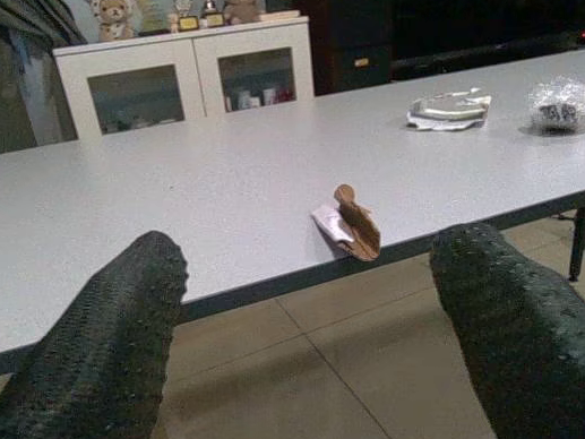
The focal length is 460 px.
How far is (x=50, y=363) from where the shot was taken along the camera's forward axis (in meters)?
0.060

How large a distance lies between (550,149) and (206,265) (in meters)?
0.413

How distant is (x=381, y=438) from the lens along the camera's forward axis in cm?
106.5

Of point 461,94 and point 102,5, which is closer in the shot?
point 461,94

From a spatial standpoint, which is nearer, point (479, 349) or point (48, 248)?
point (479, 349)

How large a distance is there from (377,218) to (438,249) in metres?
0.304

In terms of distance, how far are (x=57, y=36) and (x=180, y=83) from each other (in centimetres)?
48.9

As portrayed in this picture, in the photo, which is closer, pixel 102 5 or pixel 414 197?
pixel 414 197

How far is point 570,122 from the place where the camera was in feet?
1.834

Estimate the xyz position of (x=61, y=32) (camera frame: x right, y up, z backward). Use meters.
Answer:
(-0.760, 0.616, -1.464)

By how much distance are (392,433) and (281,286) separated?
2.932 feet

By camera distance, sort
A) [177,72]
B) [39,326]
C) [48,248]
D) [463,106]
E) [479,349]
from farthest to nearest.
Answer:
[177,72] > [463,106] > [48,248] > [39,326] > [479,349]

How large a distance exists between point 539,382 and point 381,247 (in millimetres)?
293

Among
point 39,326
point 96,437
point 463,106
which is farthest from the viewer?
point 463,106

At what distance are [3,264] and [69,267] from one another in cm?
7.2

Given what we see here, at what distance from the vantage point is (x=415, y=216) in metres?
0.402

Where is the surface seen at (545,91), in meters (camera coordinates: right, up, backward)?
(0.315, 0.160, -0.578)

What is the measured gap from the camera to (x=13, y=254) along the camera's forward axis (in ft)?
1.368

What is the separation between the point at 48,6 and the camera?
4.619ft

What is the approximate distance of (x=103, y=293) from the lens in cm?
7.4

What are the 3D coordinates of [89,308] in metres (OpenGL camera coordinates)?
(-0.032, -0.014, -0.070)

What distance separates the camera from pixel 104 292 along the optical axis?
0.074 meters

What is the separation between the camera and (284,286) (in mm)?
340
